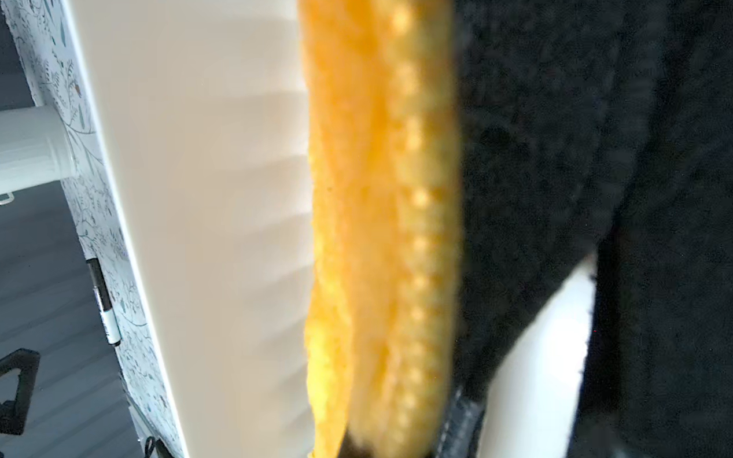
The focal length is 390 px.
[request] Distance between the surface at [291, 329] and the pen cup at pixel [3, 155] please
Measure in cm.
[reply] Estimated: 49.0 centimeters.
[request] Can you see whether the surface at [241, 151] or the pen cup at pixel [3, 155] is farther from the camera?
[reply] The more distant is the pen cup at pixel [3, 155].
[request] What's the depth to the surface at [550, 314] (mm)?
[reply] 103 millimeters.
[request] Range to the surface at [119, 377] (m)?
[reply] The camera is 0.858 meters from the surface at [119, 377].
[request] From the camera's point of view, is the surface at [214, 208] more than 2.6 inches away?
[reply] Yes.
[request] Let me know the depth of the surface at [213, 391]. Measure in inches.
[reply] Close to 6.1 inches.
